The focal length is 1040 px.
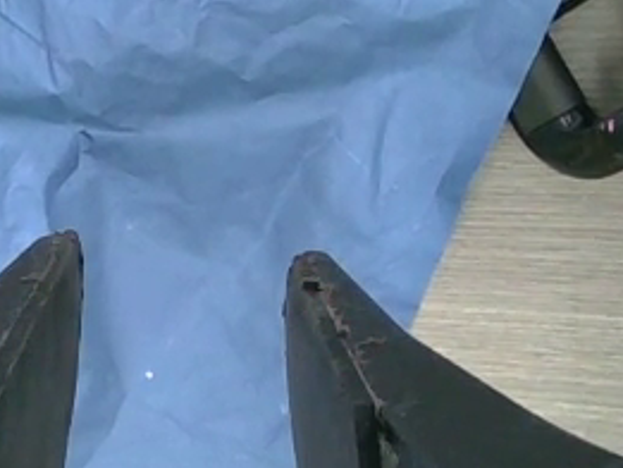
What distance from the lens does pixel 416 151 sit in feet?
1.232

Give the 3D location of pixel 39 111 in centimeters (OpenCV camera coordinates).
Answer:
(-11.0, -4.9, 40.4)

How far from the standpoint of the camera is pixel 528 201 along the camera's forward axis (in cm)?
38.2

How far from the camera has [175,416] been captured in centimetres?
40.8

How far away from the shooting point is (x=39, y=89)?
391 millimetres

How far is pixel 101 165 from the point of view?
406 millimetres

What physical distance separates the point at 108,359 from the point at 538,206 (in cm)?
17.5

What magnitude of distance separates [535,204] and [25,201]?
20.3 centimetres

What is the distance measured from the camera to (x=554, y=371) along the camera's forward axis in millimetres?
384

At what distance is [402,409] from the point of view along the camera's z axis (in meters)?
0.087

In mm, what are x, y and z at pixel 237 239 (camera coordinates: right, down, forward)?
(-30, 2, 397)

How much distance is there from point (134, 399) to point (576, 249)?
0.177 m

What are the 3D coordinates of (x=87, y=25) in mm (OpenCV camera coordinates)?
(-84, -77, 371)

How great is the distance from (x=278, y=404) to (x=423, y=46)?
0.479 feet

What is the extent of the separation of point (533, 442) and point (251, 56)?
0.994 ft

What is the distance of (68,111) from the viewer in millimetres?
399

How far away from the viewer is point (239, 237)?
39.7 cm
